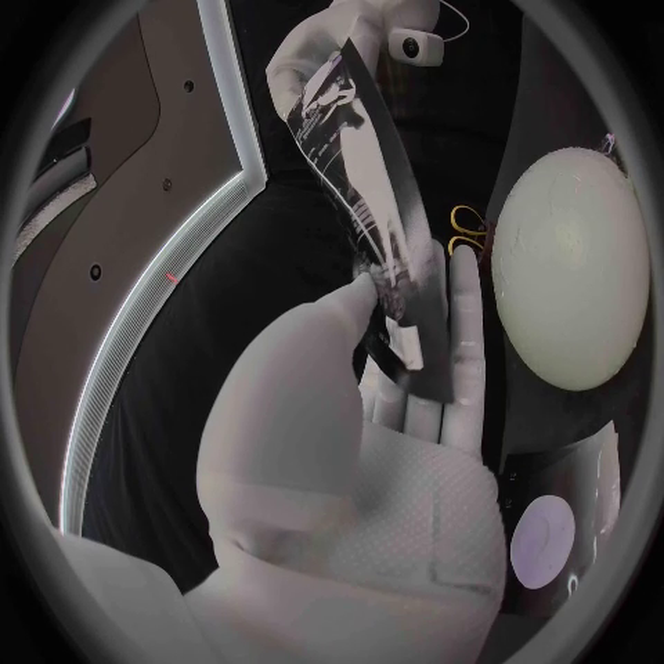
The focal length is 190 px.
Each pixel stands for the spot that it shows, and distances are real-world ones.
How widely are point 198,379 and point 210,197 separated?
3.461 ft

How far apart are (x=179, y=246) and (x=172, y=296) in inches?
11.28

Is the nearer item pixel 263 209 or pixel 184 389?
pixel 184 389

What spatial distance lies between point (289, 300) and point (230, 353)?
338mm

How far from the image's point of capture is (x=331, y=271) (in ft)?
2.859

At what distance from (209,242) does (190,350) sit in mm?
752

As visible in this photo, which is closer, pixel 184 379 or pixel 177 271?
pixel 184 379

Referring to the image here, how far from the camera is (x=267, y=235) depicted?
1084 mm

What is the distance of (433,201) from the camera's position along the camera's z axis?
0.852 meters

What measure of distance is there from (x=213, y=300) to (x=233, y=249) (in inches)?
13.38

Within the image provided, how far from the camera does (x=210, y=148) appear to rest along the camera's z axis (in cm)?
89.6

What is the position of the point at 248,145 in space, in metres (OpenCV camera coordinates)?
(-0.679, -1.189, 1.112)

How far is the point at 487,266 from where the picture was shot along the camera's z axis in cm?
26.9

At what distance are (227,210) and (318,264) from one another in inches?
37.98

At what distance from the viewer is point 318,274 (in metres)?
0.877

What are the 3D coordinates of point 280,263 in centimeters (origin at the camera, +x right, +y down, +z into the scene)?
(-28.9, -30.0, 95.4)

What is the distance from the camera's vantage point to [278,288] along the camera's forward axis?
34.79 inches

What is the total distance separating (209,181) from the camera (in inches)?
39.51

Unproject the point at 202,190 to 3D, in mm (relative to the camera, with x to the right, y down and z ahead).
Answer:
(-925, -808, 984)

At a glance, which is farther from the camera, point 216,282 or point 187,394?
point 216,282

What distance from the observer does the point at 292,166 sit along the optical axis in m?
1.238
